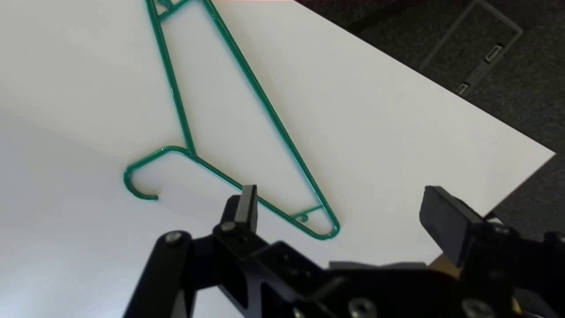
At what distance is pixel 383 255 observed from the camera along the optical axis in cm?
47.2

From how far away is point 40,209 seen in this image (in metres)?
0.444

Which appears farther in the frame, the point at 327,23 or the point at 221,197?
the point at 221,197

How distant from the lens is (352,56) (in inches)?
12.74

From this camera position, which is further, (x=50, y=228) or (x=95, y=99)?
(x=50, y=228)

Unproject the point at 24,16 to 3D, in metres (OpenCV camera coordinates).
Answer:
(-0.261, -0.147, 0.313)

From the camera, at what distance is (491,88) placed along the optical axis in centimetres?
108.7

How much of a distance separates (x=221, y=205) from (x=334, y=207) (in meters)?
0.161

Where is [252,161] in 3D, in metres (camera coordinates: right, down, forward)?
(-0.034, 0.004, 0.395)

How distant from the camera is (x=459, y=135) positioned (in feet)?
1.204

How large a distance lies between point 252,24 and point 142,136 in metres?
0.194

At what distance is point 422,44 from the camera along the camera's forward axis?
1.021 meters

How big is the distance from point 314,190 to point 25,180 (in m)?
0.399

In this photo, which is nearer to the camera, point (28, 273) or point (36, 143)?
point (36, 143)

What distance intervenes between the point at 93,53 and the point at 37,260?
384mm

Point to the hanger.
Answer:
(282, 128)

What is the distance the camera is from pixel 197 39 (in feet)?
1.053

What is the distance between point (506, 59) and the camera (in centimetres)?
103.7
